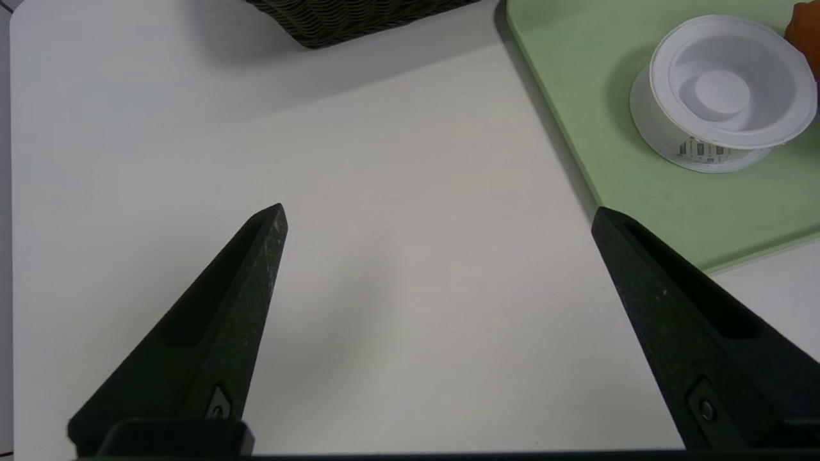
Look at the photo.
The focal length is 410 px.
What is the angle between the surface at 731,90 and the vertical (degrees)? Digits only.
85
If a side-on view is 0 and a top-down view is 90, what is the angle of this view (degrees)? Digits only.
72
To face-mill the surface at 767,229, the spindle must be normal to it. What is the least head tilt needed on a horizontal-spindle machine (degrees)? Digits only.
90
